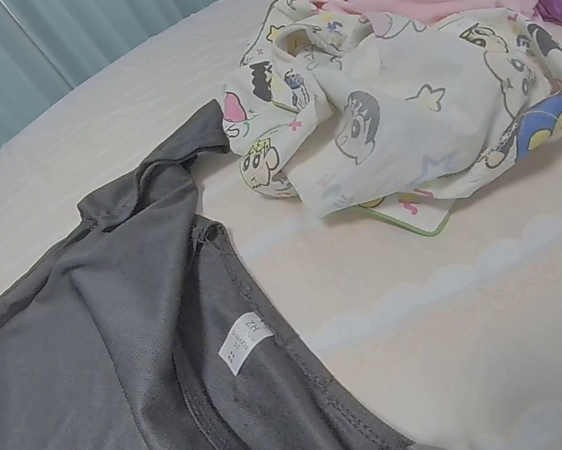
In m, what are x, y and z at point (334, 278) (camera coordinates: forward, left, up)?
(0.180, -0.028, -0.028)

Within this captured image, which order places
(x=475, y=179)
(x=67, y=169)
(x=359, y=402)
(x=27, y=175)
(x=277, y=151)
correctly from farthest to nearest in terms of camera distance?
(x=27, y=175)
(x=67, y=169)
(x=277, y=151)
(x=475, y=179)
(x=359, y=402)

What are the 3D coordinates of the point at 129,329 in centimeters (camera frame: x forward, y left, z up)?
(18.0, 8.7, -5.9)

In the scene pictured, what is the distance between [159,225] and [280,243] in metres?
0.094

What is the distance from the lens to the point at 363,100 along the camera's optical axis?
0.176m

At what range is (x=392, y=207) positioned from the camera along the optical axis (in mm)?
187

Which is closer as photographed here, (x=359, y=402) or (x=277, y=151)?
(x=359, y=402)

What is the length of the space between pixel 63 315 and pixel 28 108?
1.679 metres

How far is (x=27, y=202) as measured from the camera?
47.0 cm

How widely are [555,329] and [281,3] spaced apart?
341mm

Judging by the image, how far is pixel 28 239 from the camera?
37.6 centimetres

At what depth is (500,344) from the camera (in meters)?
0.127

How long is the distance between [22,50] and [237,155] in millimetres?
1606

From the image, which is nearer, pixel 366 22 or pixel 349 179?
pixel 349 179

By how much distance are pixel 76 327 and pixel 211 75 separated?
1.286 ft

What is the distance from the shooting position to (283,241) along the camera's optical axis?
209mm

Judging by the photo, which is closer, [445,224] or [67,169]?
[445,224]

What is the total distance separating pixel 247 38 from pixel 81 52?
1.219 metres

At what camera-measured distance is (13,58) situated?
1218 mm

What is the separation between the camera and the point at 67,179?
44.8 cm

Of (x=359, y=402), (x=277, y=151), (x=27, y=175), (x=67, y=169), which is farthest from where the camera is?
(x=27, y=175)

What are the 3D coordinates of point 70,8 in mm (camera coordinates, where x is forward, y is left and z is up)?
(1189, 844, 952)

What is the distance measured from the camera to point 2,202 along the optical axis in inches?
22.15
